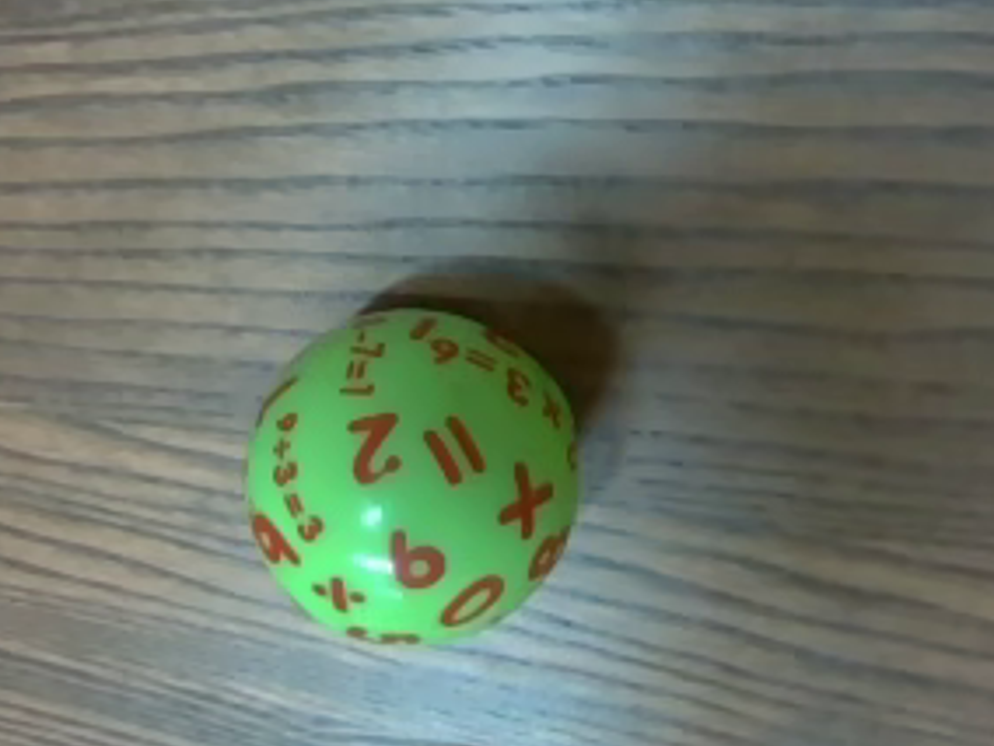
- Would the green numbered ball go between two walls 10 centimetres apart? Answer yes or no.
- yes
- In this picture, how far from the camera is the green numbered ball? Round it.
- About 19 centimetres from the camera.
